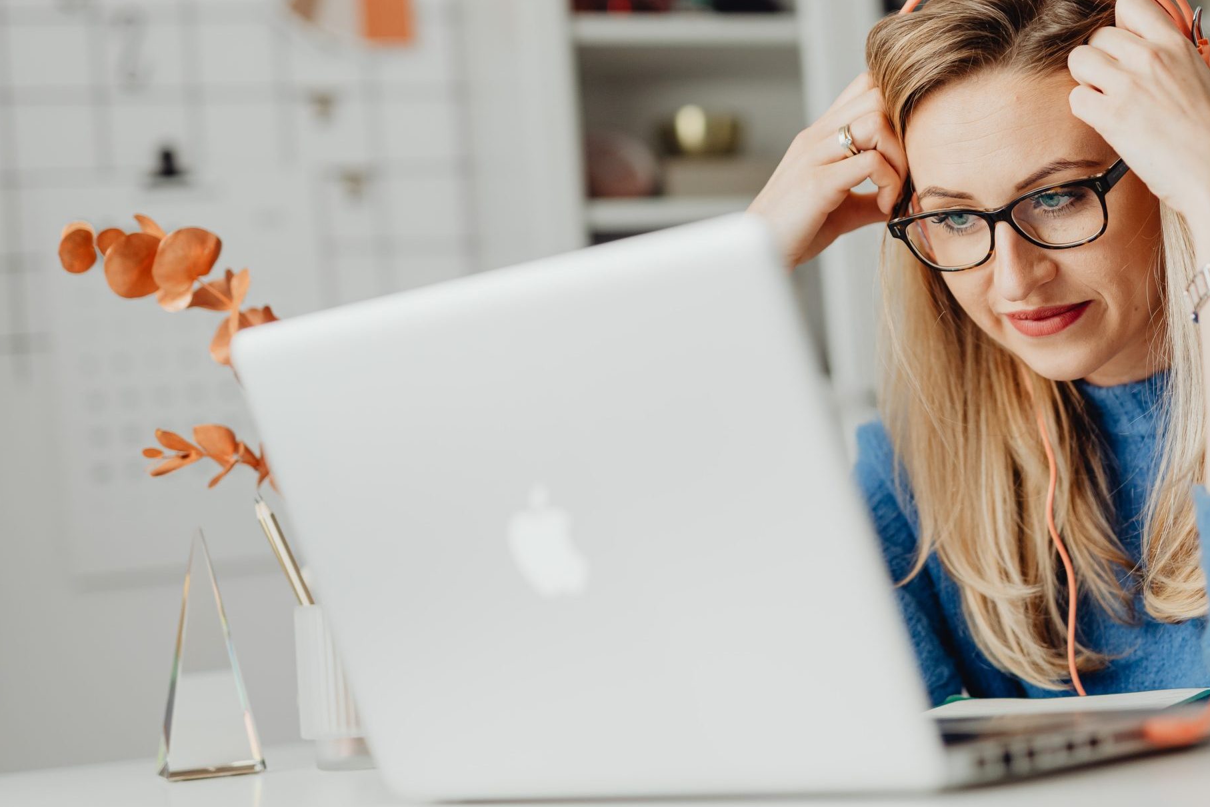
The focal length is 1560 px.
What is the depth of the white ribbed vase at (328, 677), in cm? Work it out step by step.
Edge pixels: (297, 607), (342, 769)
True size ≈ 11.0 cm
Apparent size = √((342 - 297)² + (769 - 607)²) = 168 px
Depth = focal length × true size / apparent size = 1560 × 11.0 / 168 = 102.1 cm
